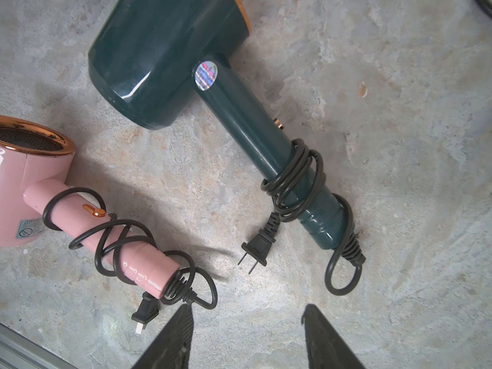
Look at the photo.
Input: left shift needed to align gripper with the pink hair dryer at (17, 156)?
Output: Yes.
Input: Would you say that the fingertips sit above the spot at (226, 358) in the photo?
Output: Yes.
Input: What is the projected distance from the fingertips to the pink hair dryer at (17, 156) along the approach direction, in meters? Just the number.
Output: 0.12
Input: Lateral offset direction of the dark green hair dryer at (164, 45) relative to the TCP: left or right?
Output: left
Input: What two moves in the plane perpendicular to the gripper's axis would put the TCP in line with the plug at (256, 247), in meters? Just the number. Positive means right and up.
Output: 0.01, -0.04
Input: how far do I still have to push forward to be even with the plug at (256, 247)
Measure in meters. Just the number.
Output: 0.09
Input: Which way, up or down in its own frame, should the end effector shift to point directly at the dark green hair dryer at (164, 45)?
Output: up
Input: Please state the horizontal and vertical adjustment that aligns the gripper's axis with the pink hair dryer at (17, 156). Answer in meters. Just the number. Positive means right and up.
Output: -0.21, 0.03
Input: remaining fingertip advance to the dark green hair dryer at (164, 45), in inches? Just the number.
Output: 4
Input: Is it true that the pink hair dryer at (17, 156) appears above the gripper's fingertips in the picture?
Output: Yes.
